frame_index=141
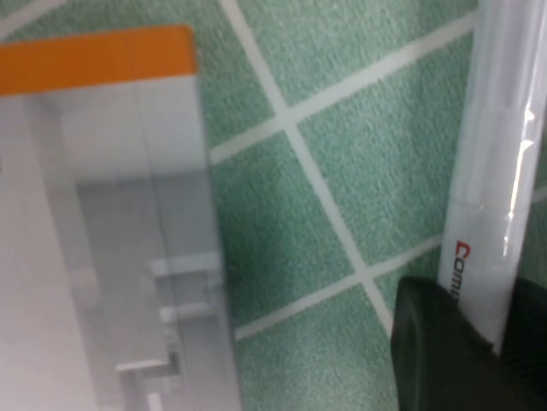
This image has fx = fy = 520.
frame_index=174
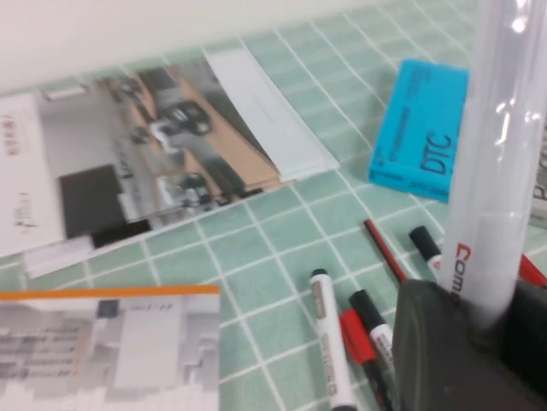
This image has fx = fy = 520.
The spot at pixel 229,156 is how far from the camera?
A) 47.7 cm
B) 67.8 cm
A)

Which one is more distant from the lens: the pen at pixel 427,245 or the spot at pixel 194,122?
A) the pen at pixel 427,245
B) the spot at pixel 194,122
B)

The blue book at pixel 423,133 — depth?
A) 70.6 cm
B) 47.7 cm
B)

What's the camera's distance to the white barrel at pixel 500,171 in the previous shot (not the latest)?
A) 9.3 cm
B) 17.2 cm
A)

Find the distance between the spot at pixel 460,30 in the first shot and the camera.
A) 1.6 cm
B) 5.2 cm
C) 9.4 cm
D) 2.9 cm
C)

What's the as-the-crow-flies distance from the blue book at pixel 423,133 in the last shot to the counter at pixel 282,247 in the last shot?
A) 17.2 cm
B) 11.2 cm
A)

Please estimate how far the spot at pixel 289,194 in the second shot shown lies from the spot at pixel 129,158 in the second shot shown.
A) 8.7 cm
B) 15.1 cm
B)

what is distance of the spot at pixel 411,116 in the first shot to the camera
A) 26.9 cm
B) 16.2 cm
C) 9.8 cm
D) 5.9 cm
C)

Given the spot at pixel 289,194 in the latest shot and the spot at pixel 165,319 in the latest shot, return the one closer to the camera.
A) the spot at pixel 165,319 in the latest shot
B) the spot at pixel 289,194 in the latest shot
A)

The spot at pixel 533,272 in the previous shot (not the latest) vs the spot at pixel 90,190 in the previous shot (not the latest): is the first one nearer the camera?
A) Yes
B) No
B)

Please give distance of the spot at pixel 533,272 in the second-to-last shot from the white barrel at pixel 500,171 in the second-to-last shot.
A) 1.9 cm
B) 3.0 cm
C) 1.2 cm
B)

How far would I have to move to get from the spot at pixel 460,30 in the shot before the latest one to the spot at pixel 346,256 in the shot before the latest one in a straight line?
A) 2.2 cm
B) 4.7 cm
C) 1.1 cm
B)

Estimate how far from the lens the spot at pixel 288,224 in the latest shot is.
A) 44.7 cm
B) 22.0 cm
A)

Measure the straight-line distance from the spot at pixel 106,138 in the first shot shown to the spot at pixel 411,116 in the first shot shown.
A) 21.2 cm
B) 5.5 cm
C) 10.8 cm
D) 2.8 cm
B)

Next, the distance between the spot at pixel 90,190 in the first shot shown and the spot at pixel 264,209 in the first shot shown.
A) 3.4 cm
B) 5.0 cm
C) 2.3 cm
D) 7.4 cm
A)

